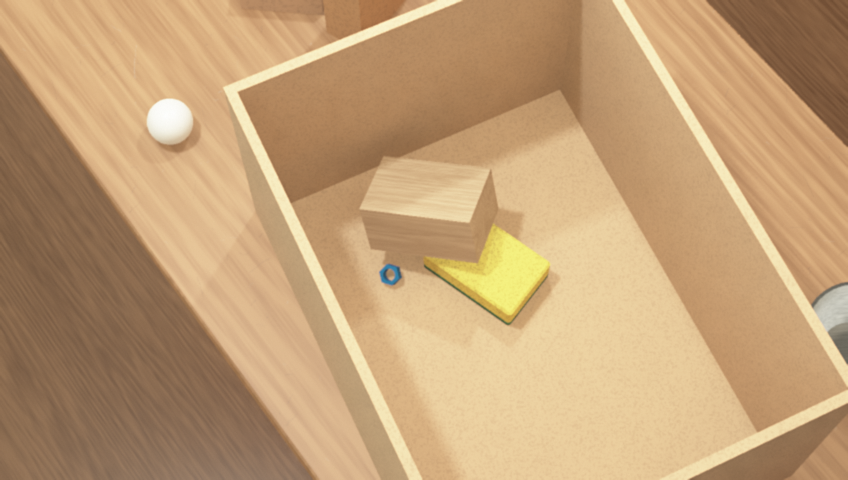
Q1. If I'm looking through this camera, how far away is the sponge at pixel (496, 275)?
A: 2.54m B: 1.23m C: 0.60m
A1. B: 1.23m

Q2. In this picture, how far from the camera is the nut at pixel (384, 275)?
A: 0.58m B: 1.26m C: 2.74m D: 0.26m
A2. B: 1.26m

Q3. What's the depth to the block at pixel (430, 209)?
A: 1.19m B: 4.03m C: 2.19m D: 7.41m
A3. A: 1.19m

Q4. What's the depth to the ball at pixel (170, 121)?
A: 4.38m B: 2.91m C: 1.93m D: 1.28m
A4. D: 1.28m

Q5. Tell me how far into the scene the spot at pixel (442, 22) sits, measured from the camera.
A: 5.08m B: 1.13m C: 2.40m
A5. B: 1.13m

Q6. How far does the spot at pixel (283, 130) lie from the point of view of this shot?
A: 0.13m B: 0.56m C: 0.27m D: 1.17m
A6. D: 1.17m

